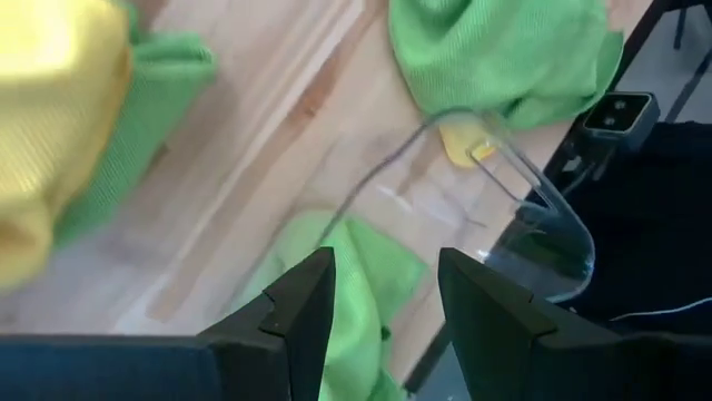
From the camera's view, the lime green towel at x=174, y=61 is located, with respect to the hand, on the left.
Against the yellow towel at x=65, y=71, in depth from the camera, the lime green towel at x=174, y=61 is farther.
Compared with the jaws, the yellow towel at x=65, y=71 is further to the left in the image.
